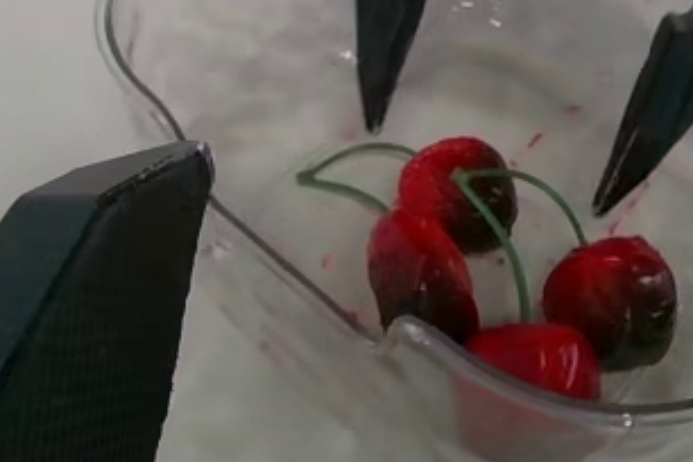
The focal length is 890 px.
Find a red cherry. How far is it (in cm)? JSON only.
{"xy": [610, 286], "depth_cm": 19.7}
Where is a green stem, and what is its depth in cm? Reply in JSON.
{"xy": [460, 177], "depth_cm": 21.7}
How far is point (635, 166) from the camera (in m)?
0.216
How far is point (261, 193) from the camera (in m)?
0.232
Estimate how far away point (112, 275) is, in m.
0.073
